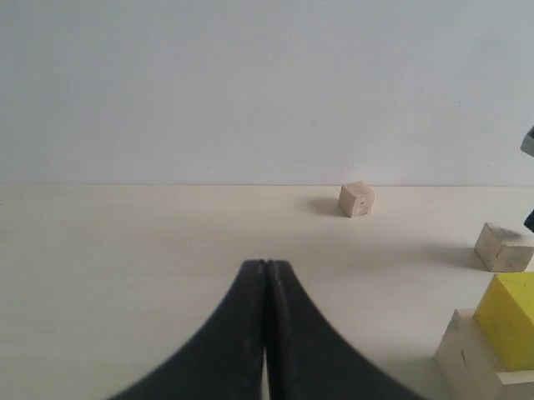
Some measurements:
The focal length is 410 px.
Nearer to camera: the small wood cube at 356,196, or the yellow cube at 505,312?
The yellow cube.
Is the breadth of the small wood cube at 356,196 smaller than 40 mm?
No.
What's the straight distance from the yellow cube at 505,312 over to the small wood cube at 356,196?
About 0.311 m.
